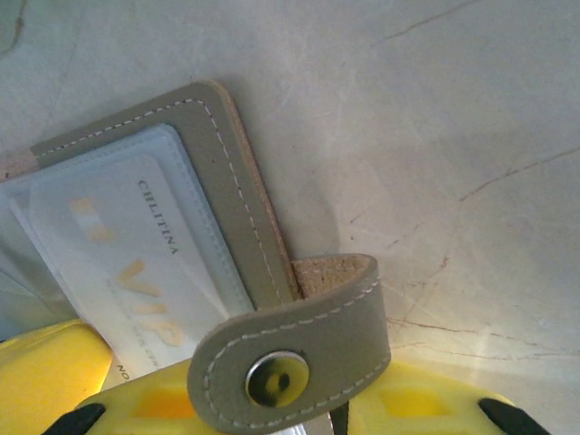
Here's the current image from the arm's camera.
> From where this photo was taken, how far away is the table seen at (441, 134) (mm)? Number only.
61
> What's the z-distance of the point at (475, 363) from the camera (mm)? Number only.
76
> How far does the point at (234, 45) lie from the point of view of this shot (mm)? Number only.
67
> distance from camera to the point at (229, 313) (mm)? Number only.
86
